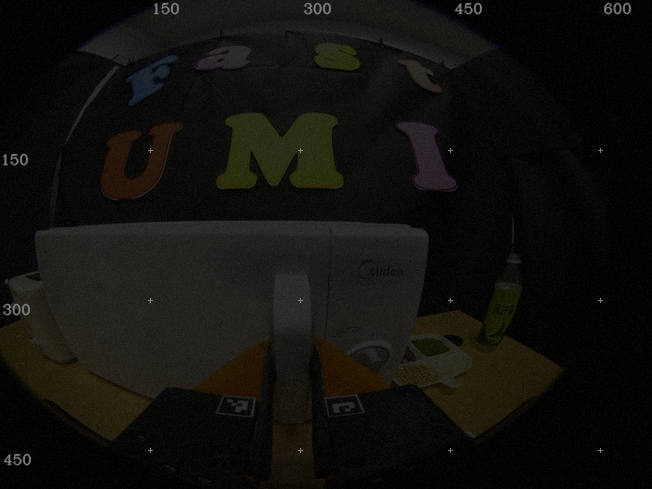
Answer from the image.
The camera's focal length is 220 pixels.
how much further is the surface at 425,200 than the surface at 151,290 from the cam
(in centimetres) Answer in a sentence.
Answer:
It's 47.0 centimetres deeper.
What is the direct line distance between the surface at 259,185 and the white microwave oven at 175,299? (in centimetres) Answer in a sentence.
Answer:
They're about 46.3 centimetres apart.
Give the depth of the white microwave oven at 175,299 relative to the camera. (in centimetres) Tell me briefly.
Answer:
11.0 centimetres or so.
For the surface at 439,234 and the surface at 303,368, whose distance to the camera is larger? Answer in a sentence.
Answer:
The surface at 439,234 sits farther back.
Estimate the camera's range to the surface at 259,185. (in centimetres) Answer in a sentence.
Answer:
I'd estimate 51.5 centimetres.
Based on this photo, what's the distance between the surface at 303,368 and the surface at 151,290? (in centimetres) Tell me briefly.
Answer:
Just about 11.3 centimetres.
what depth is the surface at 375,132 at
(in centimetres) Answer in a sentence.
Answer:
I'd say 55.7 centimetres.
